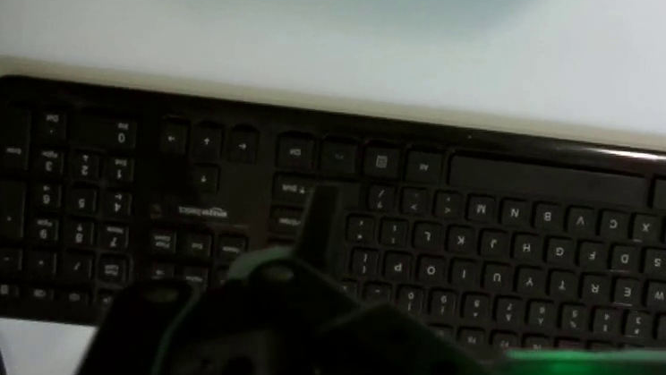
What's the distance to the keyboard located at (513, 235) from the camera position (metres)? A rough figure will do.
approximately 0.37 metres

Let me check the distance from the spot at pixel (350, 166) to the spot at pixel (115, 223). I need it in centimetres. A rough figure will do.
approximately 14 centimetres

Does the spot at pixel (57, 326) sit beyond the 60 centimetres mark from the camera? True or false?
false

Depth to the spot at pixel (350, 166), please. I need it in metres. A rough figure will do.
approximately 0.37 metres

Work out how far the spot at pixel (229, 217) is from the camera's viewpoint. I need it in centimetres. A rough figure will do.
approximately 38 centimetres

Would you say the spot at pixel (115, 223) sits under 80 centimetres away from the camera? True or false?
true

